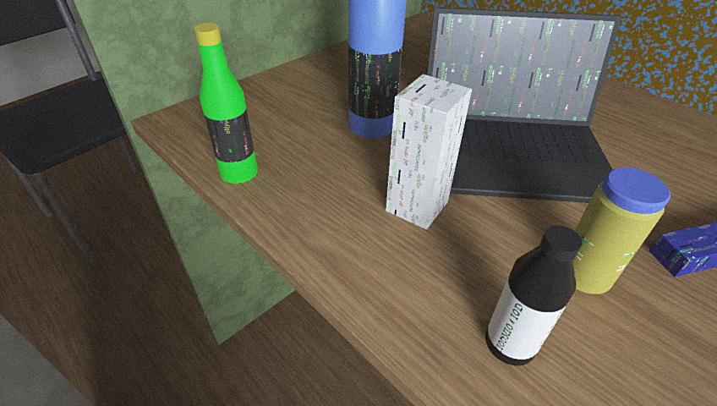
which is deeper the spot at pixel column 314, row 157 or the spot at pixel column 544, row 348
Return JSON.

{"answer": "spot at pixel column 314, row 157"}

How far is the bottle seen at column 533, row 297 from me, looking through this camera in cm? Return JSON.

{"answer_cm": 38.2}

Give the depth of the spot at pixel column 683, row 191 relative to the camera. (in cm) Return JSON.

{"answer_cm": 67.3}

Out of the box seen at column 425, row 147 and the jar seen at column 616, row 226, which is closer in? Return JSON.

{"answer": "jar"}

